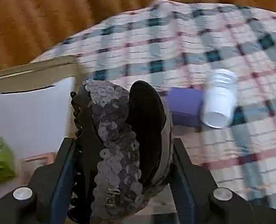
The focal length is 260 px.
> Tell me how far it is between the dark sequinned hair clip at (118, 158) and the point at (54, 87).
27.4 centimetres
> Tell me how far it is between the point at (9, 133) and the point at (232, 199).
29.7 centimetres
> Tell me how far it is between the point at (56, 130) and the point at (57, 67).
9.4 centimetres
> Tell me how far it is between the point at (256, 187) and the point at (233, 199).
14.9 centimetres
> If you measured from the camera, how much farther would the point at (54, 87) be than the point at (56, 130)?
5.6 centimetres
